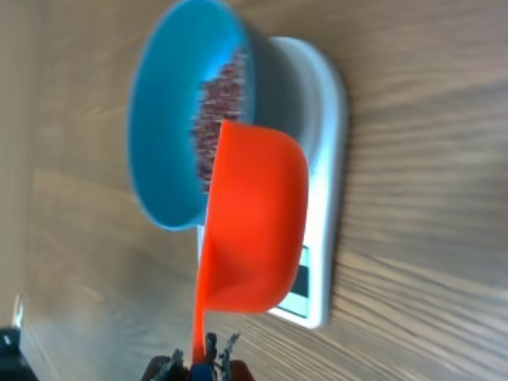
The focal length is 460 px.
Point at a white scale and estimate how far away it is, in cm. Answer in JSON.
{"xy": [318, 123], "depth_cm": 32.2}
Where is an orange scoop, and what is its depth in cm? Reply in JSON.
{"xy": [257, 193], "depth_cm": 12.6}
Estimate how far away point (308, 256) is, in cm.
33.8
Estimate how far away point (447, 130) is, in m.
0.278
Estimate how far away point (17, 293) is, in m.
1.086
